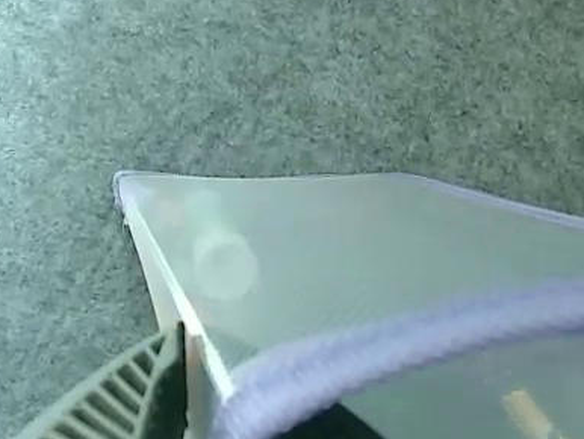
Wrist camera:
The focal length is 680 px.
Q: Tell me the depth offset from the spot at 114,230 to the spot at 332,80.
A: 43 mm
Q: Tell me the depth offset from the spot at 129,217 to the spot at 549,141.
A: 73 mm
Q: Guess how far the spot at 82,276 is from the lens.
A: 274 mm
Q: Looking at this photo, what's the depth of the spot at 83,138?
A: 287 mm
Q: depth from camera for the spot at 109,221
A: 282 mm
